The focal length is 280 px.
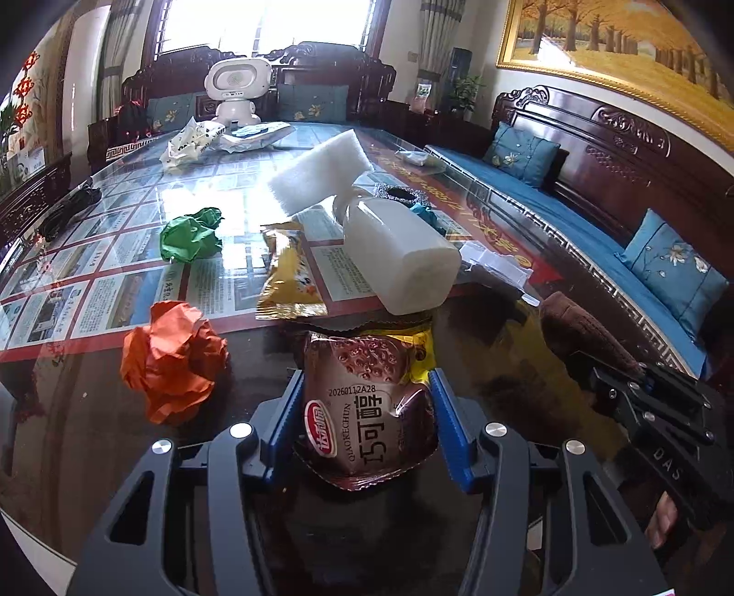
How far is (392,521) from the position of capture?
0.096 metres

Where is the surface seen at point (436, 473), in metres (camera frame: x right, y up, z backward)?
(0.033, -0.081, -0.117)

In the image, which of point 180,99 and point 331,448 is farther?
point 180,99

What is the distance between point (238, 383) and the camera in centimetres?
13.4

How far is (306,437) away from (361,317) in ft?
0.343

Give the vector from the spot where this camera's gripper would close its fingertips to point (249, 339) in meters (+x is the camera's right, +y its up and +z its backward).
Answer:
(-0.071, 0.015, -0.027)

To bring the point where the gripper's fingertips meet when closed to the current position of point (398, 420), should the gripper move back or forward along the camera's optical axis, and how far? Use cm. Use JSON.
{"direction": "back", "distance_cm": 2.7}

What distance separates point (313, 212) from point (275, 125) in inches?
17.91

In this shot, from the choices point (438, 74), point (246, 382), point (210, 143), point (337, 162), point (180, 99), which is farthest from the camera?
point (438, 74)

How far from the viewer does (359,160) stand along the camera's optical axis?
264mm

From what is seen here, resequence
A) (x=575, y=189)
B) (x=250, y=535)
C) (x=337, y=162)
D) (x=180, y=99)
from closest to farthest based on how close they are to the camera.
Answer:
(x=250, y=535) → (x=337, y=162) → (x=575, y=189) → (x=180, y=99)

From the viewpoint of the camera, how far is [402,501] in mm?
104

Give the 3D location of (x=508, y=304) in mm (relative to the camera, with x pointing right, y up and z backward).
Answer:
(127, 1, -233)

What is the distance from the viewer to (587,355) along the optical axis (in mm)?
127

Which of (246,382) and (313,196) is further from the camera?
(313,196)

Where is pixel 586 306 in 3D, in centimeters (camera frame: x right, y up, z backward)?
(26.0, 0.0, -26.4)

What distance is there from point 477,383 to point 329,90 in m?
2.211

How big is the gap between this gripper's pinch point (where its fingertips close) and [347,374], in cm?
2.3

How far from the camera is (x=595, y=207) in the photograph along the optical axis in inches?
40.18

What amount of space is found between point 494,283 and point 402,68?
249.2 cm

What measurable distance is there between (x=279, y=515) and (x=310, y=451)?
3.8 cm

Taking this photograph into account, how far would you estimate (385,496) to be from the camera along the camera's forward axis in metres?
0.105

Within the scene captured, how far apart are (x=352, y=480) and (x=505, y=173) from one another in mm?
1743

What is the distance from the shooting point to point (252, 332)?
16.2cm

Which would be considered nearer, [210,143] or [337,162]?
[337,162]

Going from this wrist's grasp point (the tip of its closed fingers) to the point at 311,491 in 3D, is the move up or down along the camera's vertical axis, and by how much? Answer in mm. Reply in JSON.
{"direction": "down", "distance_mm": 46}

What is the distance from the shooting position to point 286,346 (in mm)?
160
